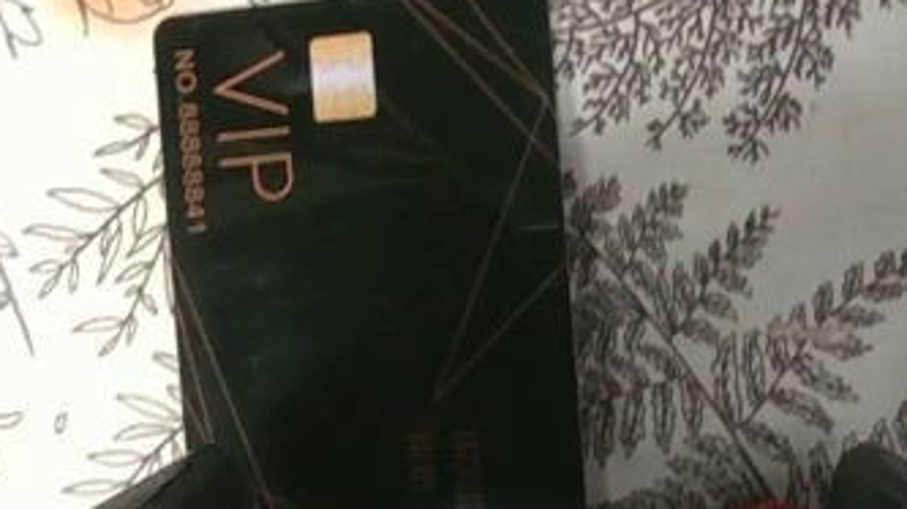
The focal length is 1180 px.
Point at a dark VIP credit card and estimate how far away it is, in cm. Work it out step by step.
Location: (358, 110)
Endpoints: (180, 334), (568, 302)
Apparent span = √((568 - 180)² + (334 - 302)²) = 389 px
True span ≈ 5.4 cm
Distance = focal length · true span / apparent span = 1180 · 5.4 / 389 = 16.4 cm
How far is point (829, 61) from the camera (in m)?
0.15
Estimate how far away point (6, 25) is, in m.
0.16
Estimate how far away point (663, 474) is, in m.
0.16
